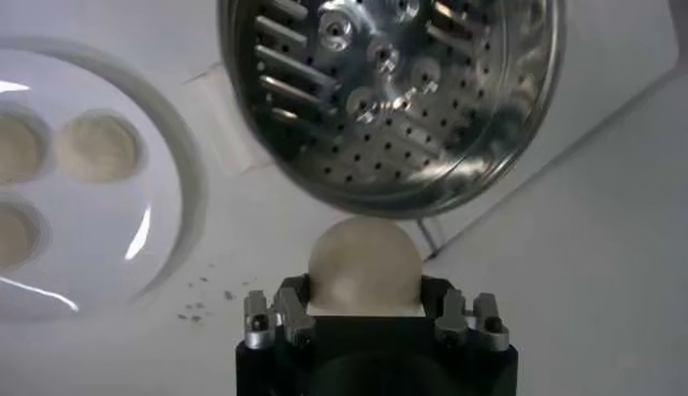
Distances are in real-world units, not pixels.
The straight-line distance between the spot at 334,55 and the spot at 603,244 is 63.8cm.
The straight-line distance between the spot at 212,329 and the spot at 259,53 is 39.8cm.
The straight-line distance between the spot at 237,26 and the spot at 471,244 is 47.2cm.
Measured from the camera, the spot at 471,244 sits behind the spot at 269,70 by 26.3cm.
